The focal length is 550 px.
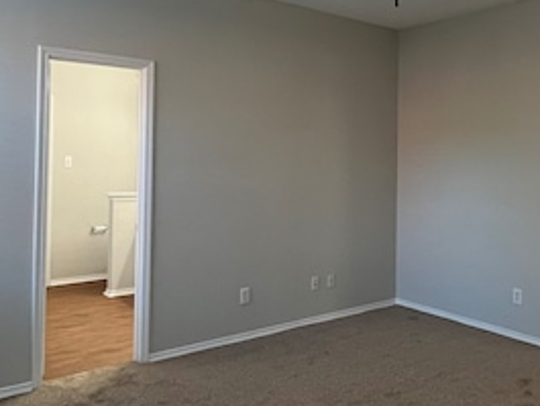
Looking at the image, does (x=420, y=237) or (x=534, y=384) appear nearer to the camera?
(x=534, y=384)

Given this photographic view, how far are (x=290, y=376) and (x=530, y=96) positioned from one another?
283 cm

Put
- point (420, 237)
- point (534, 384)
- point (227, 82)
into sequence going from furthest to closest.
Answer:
point (420, 237), point (227, 82), point (534, 384)

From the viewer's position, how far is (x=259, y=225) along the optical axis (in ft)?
14.9

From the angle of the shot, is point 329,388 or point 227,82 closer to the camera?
point 329,388

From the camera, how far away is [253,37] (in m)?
4.35

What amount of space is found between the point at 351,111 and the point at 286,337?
82.4 inches

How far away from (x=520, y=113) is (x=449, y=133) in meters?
0.72

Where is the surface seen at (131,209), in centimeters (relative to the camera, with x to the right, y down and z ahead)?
(-144, 3, 603)

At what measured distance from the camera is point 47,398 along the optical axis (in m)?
3.52

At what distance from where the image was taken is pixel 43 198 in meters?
3.54

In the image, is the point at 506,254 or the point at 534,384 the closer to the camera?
the point at 534,384

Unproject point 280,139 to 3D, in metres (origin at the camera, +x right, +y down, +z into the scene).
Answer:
(0.11, -0.56, 4.59)

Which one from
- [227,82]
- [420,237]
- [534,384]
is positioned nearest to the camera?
[534,384]

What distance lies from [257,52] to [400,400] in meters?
2.78

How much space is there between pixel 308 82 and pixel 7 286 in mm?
2741

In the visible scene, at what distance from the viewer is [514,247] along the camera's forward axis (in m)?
4.39

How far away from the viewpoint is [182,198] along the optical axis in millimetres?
4145

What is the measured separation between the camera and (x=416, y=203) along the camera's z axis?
206 inches

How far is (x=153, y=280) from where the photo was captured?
4051 millimetres

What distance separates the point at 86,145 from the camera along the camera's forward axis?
658cm

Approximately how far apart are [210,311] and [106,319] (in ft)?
4.32

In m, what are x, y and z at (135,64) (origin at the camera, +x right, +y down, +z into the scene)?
(-0.92, -0.99, 3.83)
